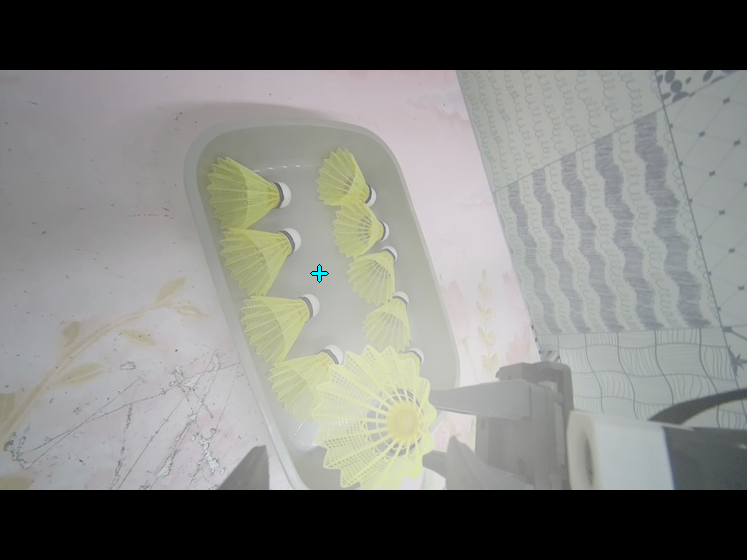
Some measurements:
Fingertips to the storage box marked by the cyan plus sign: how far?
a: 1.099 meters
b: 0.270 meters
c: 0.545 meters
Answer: b
